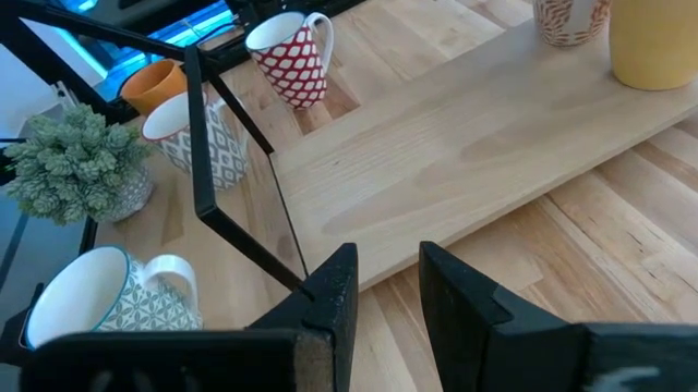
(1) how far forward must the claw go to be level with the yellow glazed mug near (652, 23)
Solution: Measured along the approach axis, the fingertips are short of the yellow glazed mug near (652, 23) by 18.0 cm.
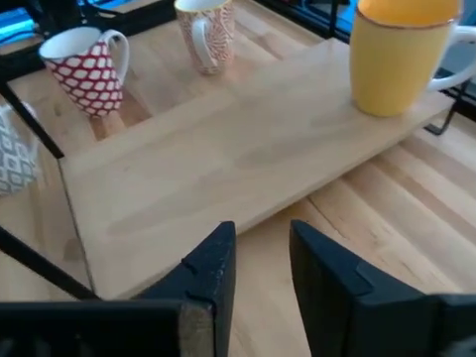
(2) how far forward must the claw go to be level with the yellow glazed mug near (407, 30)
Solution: Measured along the approach axis, the fingertips are short of the yellow glazed mug near (407, 30) by 18.9 cm.
